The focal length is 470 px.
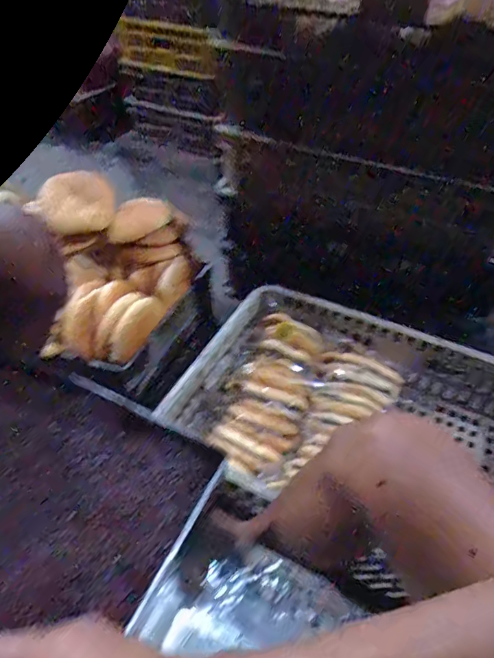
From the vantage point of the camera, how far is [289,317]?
0.957 metres

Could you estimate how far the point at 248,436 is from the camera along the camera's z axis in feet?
2.614

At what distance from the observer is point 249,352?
3.002ft

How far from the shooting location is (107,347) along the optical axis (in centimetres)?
82.7

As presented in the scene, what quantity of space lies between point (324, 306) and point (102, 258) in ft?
1.491

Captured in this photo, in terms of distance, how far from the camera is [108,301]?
0.838 meters

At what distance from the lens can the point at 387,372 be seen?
36.22 inches

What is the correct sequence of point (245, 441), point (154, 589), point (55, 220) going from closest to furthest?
point (154, 589), point (245, 441), point (55, 220)

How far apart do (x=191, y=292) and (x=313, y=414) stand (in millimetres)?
369

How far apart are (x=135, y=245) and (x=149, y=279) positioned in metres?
0.072

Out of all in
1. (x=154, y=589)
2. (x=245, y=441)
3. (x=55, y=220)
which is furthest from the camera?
(x=55, y=220)

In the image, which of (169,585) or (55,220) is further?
(55,220)

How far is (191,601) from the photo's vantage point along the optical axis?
0.431 meters

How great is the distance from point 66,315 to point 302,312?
449mm

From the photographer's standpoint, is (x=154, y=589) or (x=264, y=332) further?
(x=264, y=332)

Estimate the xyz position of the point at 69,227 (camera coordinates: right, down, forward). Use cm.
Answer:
(-34.0, -19.4, 90.2)

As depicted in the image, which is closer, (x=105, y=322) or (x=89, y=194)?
(x=105, y=322)

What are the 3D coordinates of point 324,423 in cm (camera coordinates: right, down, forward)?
(13.8, 16.8, 83.9)

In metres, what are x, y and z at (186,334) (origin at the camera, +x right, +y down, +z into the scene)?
(-0.127, 0.012, 0.990)

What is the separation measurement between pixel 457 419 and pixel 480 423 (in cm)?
4.2

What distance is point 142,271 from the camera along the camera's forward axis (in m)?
0.938

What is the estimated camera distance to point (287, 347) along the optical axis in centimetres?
92.8

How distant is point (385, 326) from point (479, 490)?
33.3 cm
